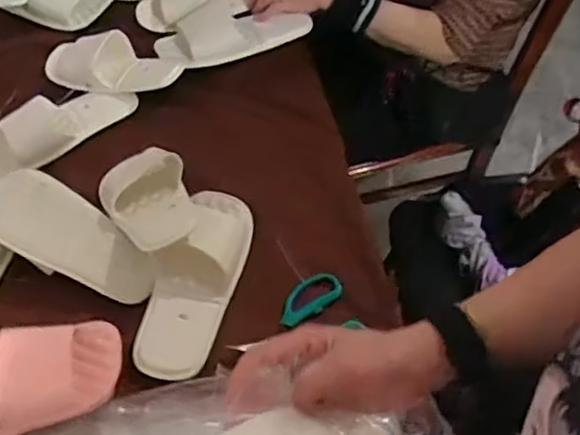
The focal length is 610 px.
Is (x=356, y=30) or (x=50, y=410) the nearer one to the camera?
(x=50, y=410)

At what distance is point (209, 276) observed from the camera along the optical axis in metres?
0.71

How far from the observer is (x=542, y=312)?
425 mm

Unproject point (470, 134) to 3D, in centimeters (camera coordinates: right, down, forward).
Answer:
(39.8, -18.4, 132.7)

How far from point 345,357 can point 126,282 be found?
39.4 centimetres

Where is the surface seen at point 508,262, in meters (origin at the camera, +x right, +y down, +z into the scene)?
(0.384, 0.079, 1.054)

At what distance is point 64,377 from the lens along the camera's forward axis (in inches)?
25.68

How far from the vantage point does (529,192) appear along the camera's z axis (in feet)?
3.59

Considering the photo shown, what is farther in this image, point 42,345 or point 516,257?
point 516,257

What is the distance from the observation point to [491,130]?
4.395 ft

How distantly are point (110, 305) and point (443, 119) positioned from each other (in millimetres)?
833

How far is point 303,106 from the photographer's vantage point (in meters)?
0.87

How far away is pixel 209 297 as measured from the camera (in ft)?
2.35

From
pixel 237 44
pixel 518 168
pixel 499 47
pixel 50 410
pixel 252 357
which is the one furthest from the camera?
pixel 518 168

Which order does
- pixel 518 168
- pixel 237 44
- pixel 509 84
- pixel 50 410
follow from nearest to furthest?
pixel 50 410
pixel 237 44
pixel 509 84
pixel 518 168

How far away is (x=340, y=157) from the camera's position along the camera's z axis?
862 millimetres

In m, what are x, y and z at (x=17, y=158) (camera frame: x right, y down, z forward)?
(-0.383, -0.083, 0.860)

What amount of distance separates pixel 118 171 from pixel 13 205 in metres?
0.13

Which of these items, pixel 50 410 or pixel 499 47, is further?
pixel 499 47

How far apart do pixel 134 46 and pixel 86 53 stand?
7.3 centimetres

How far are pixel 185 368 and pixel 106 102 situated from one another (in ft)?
1.42

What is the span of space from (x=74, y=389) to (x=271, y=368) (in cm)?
34.1

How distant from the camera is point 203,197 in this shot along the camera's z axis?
78.9 cm
